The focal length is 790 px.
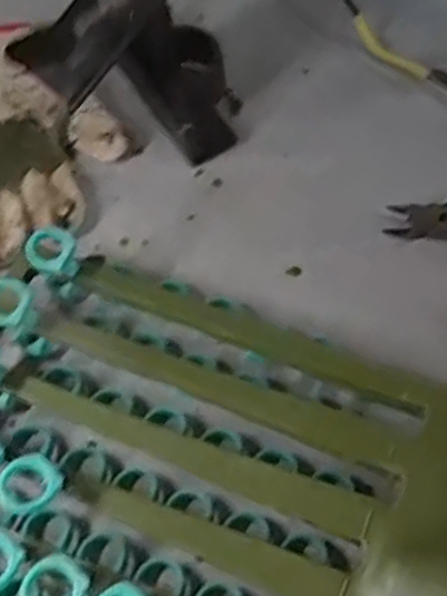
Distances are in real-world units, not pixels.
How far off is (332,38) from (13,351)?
0.32 meters

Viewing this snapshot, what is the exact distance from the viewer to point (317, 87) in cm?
56.8

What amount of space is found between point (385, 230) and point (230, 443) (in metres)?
0.17

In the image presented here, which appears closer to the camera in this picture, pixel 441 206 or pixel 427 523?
pixel 427 523

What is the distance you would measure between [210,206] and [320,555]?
23.7 cm

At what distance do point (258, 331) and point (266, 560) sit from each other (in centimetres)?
12.4

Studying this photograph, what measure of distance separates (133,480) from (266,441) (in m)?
0.08

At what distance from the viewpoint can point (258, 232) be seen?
521 mm

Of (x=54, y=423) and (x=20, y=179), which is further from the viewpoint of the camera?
(x=20, y=179)

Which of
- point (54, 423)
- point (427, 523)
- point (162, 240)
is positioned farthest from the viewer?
point (162, 240)

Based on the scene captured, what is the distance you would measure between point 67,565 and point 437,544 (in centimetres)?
17.3

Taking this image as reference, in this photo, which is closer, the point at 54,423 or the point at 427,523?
the point at 427,523

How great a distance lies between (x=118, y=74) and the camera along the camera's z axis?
1.925 feet

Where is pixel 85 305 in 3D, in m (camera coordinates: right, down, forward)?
(-0.084, 0.005, 0.490)

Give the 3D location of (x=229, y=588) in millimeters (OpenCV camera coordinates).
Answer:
(3, 152, 411)

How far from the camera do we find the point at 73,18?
42.2 cm

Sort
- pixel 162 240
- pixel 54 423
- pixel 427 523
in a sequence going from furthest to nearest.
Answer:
pixel 162 240 → pixel 54 423 → pixel 427 523

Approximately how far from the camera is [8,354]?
0.49m

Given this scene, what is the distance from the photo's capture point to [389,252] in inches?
19.71

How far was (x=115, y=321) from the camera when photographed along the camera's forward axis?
0.49 m

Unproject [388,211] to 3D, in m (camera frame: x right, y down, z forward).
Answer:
(0.109, -0.057, 0.512)

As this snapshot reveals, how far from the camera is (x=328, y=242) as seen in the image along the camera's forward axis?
51.2 centimetres

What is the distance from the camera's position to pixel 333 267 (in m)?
0.50
